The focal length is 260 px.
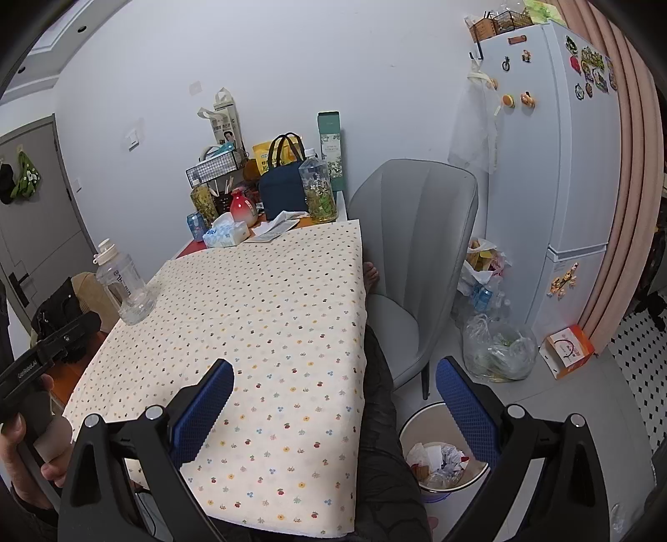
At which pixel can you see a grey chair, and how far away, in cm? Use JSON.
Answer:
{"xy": [413, 250], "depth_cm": 73.2}

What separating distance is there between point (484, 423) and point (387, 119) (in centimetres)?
116.7

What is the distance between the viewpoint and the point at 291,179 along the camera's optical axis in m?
0.777

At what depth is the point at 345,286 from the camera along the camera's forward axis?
0.492m

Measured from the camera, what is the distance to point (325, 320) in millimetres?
425

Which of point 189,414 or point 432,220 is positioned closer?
point 189,414

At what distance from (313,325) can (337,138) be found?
2.767 ft

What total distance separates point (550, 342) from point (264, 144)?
5.051ft

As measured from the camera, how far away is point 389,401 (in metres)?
0.495

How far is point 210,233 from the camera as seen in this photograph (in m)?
0.769

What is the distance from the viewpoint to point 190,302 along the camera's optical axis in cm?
55.4

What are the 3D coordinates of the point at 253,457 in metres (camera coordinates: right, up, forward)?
(-0.097, -0.206, 0.247)

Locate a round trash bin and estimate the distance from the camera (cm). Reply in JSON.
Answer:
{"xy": [421, 421], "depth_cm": 57.2}

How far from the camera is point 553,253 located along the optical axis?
679 mm

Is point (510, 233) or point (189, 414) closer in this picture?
point (189, 414)

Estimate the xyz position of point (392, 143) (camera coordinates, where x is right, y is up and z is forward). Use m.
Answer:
(0.262, 0.630, 0.990)

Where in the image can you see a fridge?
(555, 167)

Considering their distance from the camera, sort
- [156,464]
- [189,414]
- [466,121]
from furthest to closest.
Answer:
1. [466,121]
2. [189,414]
3. [156,464]

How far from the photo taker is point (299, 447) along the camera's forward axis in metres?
0.253

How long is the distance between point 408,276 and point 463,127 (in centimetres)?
78.3
